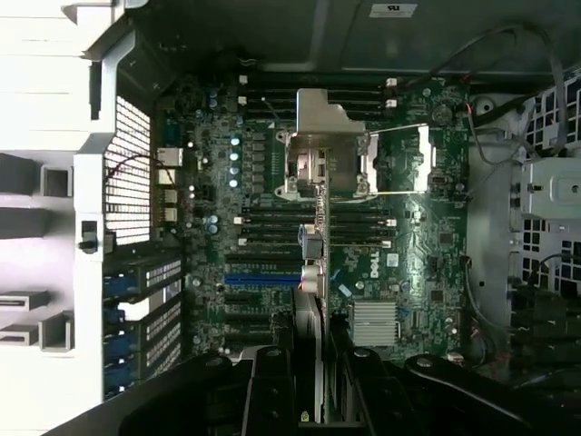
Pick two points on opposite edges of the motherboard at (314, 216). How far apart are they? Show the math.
Physical span ≈ 30.2 cm
Edges: (162, 213), (465, 220)
Apparent span = √((465 − 162)² + (220 − 213)²) = 303 px
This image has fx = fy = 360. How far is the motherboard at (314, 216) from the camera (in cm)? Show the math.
Depth = focal length × physical span / apparent span = 360 × 30.2 / 303 = 35.9 cm
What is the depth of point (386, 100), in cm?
34.7
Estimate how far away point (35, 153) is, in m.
0.38
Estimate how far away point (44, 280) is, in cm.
37.8
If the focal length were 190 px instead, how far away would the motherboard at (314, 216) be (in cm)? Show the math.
Depth = focal length × physical span / apparent span = 190 × 30.2 / 303 = 18.9 cm
